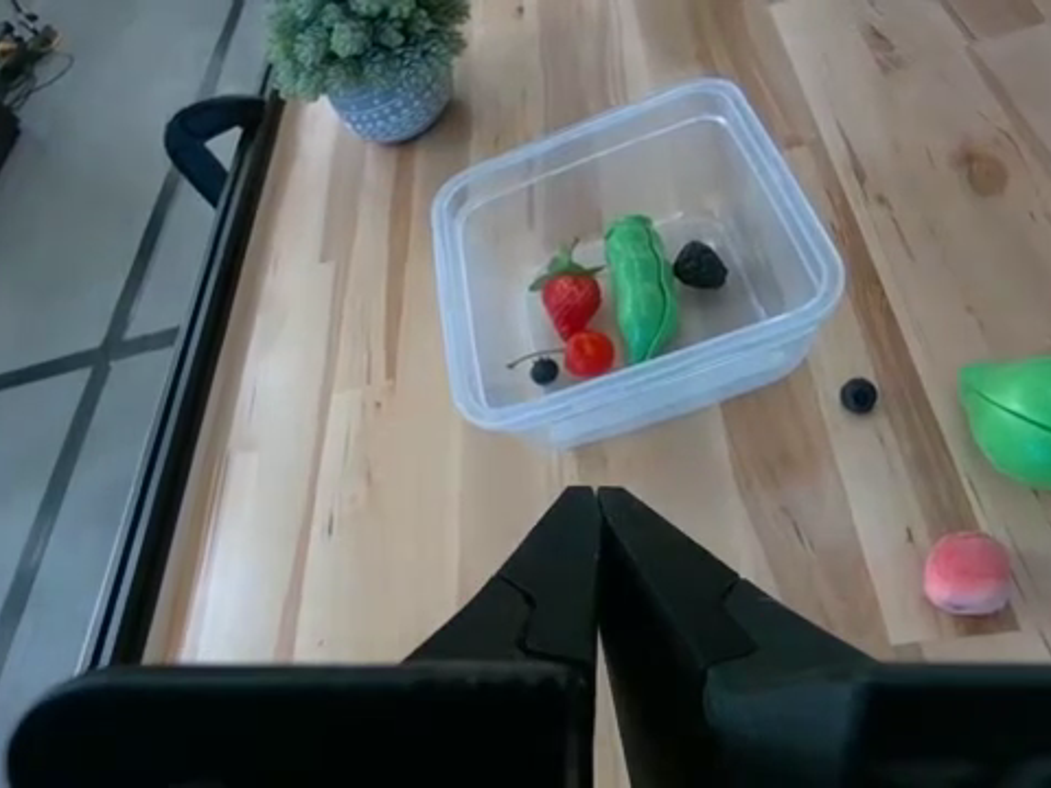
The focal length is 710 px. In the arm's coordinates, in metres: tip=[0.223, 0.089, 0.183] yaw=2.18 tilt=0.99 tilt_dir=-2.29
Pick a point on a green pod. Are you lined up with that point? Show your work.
Green pod: pixel (640, 287)
Going straight down, the gripper lands at: (750, 731)
Offset right in the picture ~ -0.018 m
Offset up in the picture ~ 0.198 m
Picture right, in the arm's axes = (cos(yaw), sin(yaw)) = (cos(2.18), sin(2.18)) = (-0.572, 0.820)
Picture up, in the arm's axes = (-sin(yaw), cos(yaw)) = (-0.820, -0.572)
Move = offset right * picture right + offset up * picture up = -0.018 * (-0.572, 0.820) + 0.198 * (-0.820, -0.572) = (-0.152, -0.128) m
New position = tip + move = (0.223, 0.089) + (-0.152, -0.128) = (0.071, -0.039) m
Length of the move = sqrt((-0.152)**2 + (-0.128)**2) = 0.199 m
Lined up (within 0.02 m)? 0.199 >= 0.02, so no
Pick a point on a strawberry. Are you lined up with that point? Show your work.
Strawberry: pixel (574, 296)
Going straight down, the gripper lands at: (750, 731)
Offset right in the picture ~ -0.053 m
Offset up in the picture ~ 0.205 m
Picture right, in the arm's axes = (cos(yaw), sin(yaw)) = (cos(2.18), sin(2.18)) = (-0.572, 0.820)
Picture up, in the arm's axes = (-sin(yaw), cos(yaw)) = (-0.820, -0.572)
Move = offset right * picture right + offset up * picture up = -0.053 * (-0.572, 0.820) + 0.205 * (-0.820, -0.572) = (-0.138, -0.161) m
New position = tip + move = (0.223, 0.089) + (-0.138, -0.161) = (0.085, -0.072) m
Length of the move = sqrt((-0.138)**2 + (-0.161)**2) = 0.212 m
Lined up (within 0.02 m)? 0.212 >= 0.02, so no
